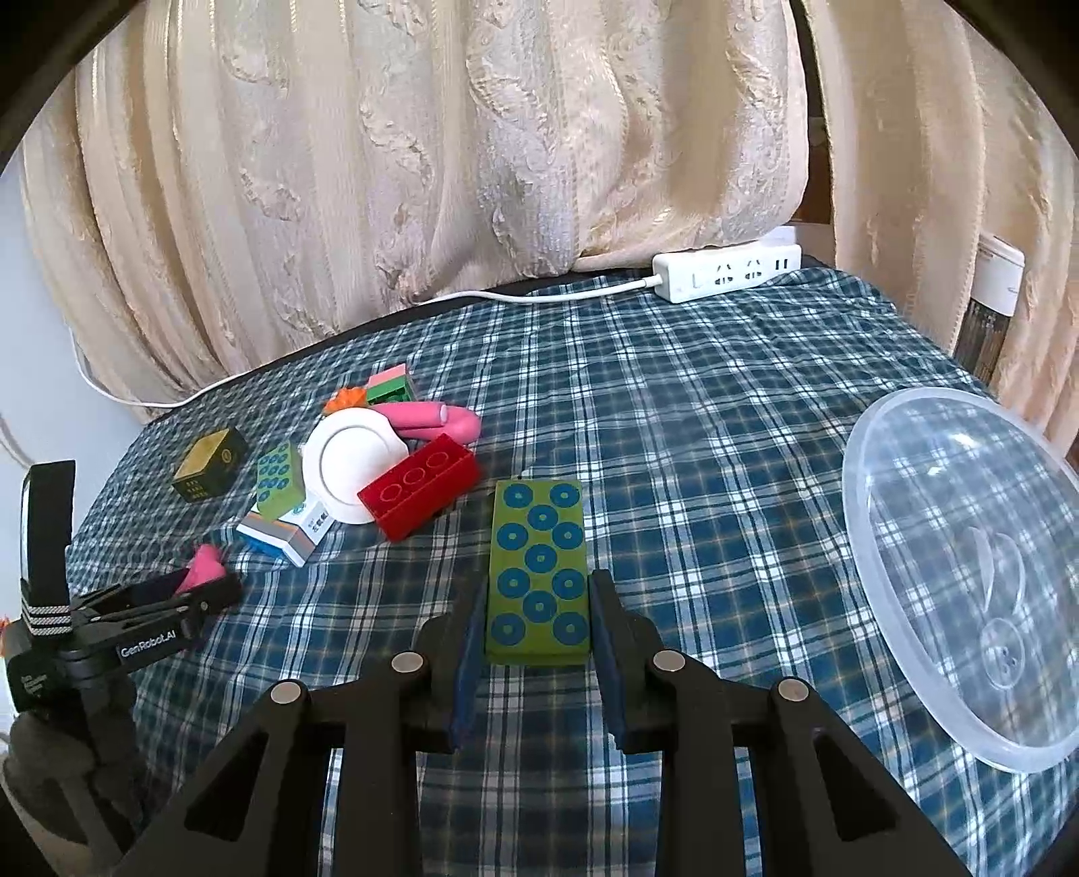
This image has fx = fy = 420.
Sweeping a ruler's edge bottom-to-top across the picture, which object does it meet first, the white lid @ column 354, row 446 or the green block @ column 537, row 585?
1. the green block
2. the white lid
1. the green block
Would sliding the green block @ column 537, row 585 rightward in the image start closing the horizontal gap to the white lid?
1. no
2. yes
1. no
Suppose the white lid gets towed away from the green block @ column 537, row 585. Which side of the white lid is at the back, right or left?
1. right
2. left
1. right
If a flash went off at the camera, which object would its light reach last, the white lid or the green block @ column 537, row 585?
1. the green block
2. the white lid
2. the white lid
